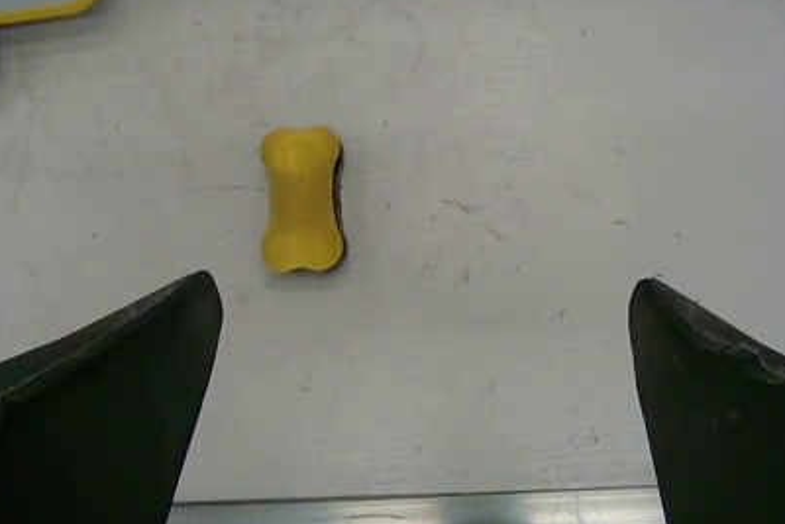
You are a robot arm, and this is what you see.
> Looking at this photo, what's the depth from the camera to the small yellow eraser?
377 millimeters.
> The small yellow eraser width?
Maybe 33 millimeters.
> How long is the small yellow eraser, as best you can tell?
About 69 millimeters, I think.
